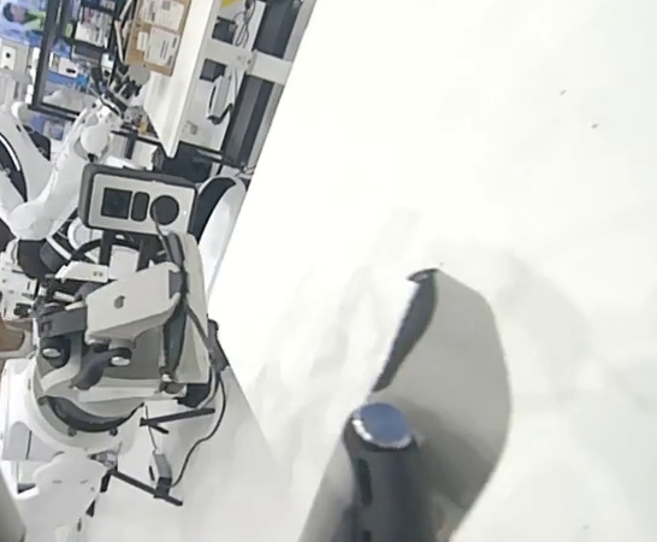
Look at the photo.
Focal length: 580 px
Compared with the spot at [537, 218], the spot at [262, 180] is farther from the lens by 29.9 cm.
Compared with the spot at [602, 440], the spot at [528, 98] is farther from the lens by 7.5 cm.
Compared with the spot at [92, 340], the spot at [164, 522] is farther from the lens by 250.0 cm.
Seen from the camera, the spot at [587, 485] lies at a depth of 23.2 cm.
